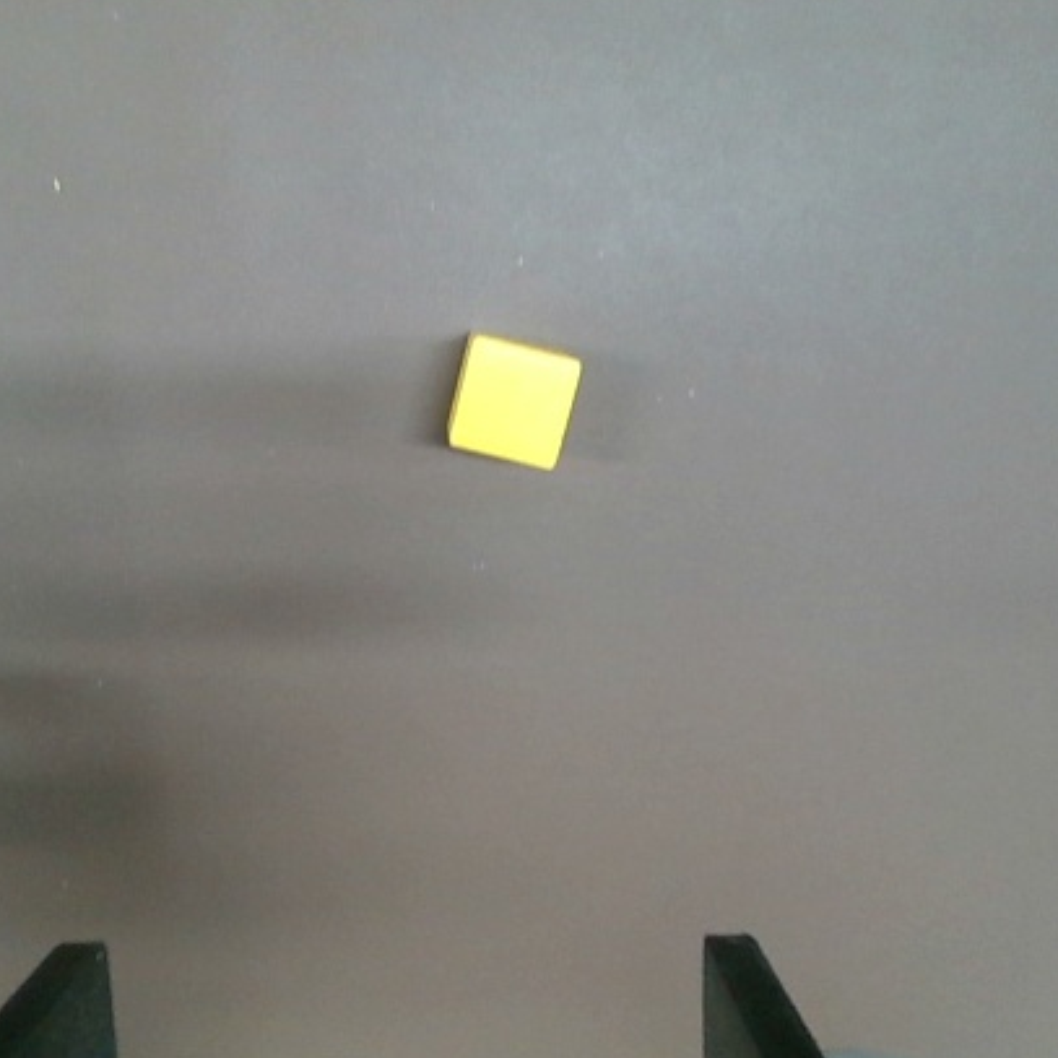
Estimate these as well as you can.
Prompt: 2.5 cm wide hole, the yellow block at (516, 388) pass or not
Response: nope

